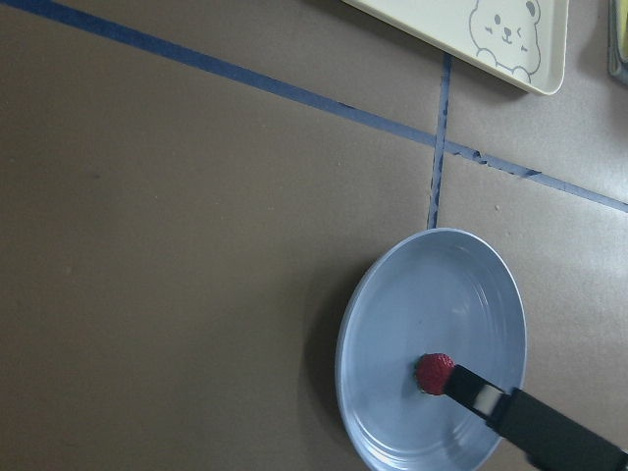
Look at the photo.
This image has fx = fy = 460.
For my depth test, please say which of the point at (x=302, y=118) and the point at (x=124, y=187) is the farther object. Of the point at (x=302, y=118) and the point at (x=124, y=187), the camera is farther from the point at (x=302, y=118).
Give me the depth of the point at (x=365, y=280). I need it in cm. The estimated depth of the point at (x=365, y=280) from the camera is 31.7 cm.
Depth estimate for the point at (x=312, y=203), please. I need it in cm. The range from the camera to the point at (x=312, y=203) is 32.5 cm.
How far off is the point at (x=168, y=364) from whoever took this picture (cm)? From where the picture was taken, the point at (x=168, y=364) is about 27.3 cm away.
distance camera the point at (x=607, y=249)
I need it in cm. In camera coordinates, the point at (x=607, y=249) has a depth of 52.8 cm.
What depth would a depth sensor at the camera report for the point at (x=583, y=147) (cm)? The distance from the camera to the point at (x=583, y=147) is 50.3 cm.
